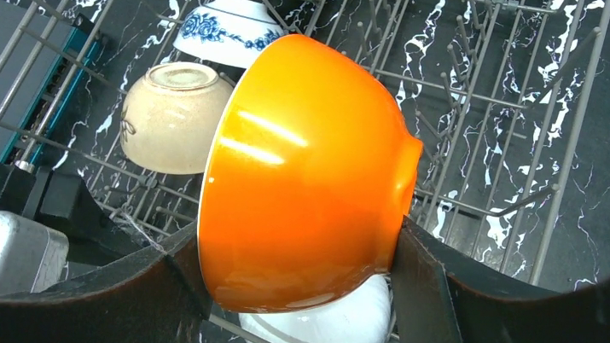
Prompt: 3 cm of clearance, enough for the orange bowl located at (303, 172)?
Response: no

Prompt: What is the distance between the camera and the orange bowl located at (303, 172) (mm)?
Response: Depth: 109 mm.

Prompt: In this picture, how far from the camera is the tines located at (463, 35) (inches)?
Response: Its depth is about 16.0 in.

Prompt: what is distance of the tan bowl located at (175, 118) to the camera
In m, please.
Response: That's 0.296 m.

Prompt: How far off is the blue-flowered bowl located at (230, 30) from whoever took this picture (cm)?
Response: 32.5 cm.

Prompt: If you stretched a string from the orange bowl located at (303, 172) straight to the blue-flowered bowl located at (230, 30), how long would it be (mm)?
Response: The distance is about 262 mm.

